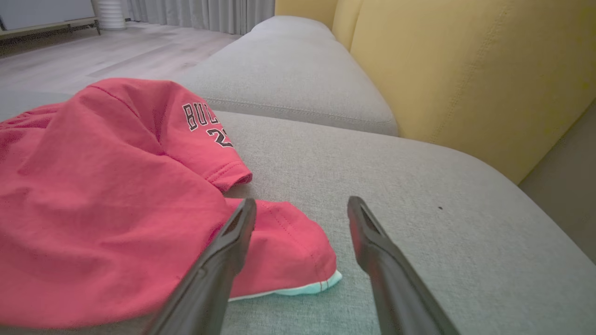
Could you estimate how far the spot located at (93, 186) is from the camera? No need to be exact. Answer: 13cm
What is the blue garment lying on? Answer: The garment is red, and it's on a grey sofa seat.
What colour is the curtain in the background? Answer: Grey
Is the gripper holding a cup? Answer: No, there is no cup between the gripper's fingers.
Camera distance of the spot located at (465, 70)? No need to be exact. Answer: 41cm
